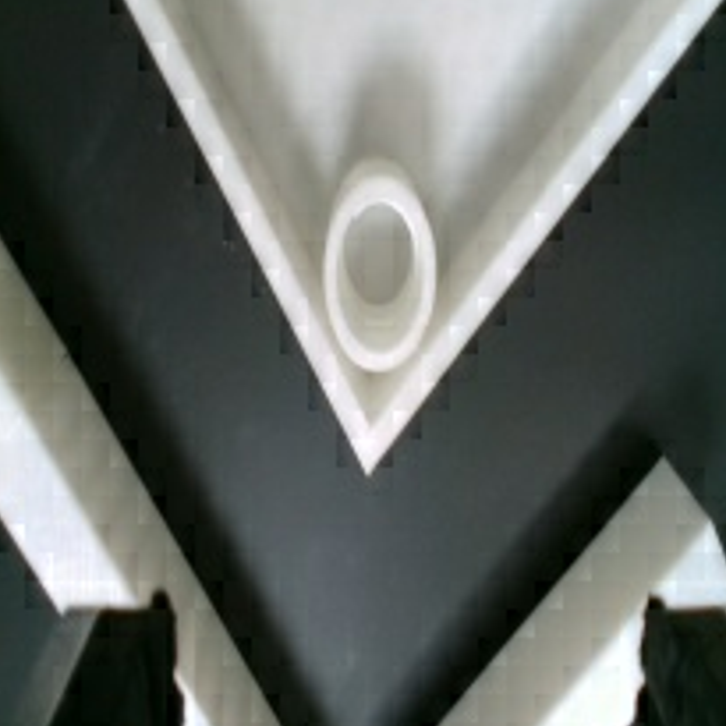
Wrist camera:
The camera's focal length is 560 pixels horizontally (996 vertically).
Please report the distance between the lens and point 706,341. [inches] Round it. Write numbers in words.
Eight inches
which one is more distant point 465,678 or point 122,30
Point 465,678
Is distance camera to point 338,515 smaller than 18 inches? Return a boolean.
True
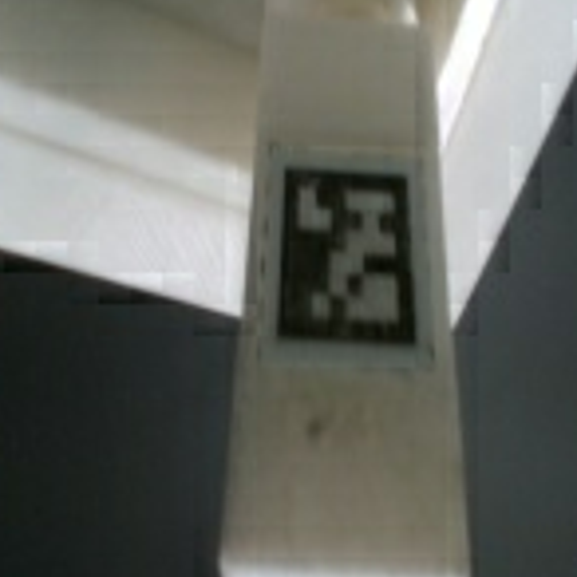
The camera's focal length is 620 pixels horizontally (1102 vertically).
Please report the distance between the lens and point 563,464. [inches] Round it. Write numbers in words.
Ten inches
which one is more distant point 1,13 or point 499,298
Point 499,298
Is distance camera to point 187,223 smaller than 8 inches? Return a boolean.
True
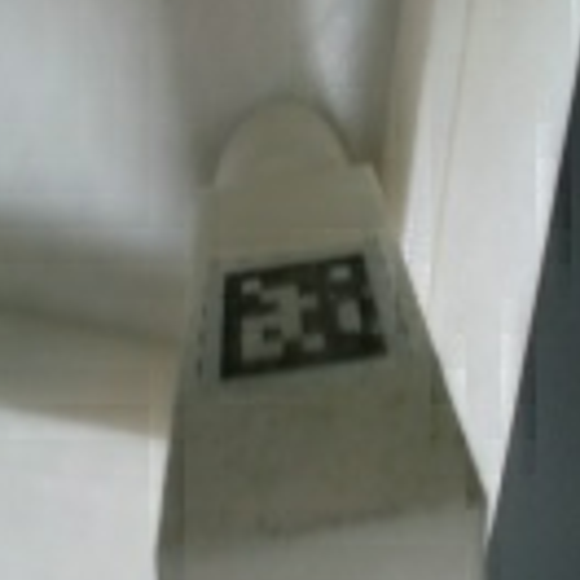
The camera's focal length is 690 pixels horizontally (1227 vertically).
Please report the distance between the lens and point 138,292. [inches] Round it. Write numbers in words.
Six inches
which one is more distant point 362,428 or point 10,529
Point 10,529
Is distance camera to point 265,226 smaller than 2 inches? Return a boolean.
False
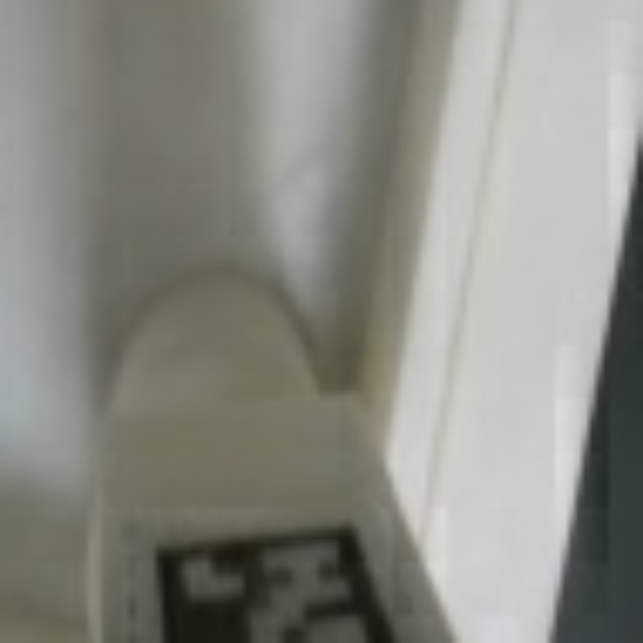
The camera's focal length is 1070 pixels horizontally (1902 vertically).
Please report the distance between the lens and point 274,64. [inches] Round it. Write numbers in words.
Six inches
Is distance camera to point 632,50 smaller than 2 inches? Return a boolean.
False
